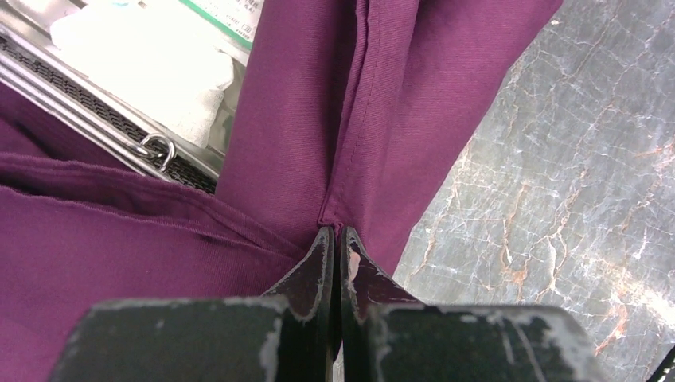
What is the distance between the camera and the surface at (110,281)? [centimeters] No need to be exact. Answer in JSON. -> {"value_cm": 17}
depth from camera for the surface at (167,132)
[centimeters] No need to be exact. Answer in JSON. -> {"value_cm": 21}
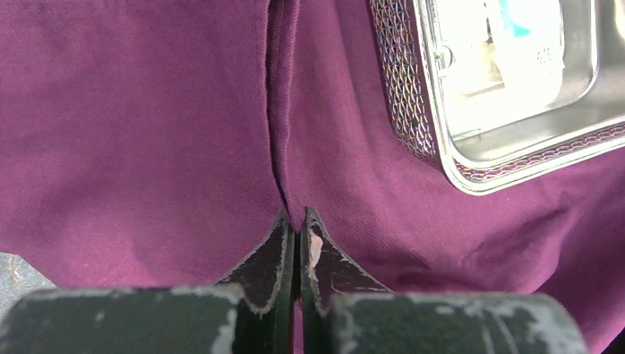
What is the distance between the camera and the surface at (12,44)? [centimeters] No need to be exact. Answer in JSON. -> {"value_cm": 19}
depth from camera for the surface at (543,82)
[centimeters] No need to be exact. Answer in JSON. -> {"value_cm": 26}
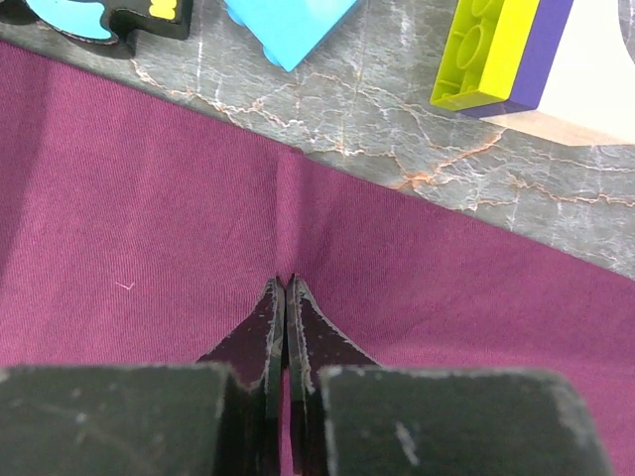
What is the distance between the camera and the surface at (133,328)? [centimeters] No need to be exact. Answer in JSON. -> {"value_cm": 15}
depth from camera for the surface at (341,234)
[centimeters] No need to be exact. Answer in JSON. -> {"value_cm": 15}
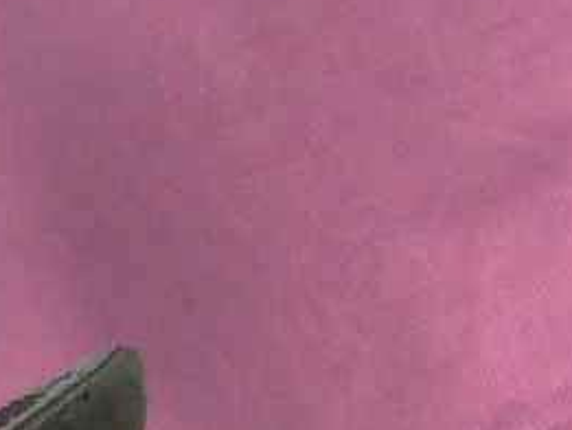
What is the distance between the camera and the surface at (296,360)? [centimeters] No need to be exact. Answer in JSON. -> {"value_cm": 27}
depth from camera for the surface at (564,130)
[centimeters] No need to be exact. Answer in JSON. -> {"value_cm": 27}
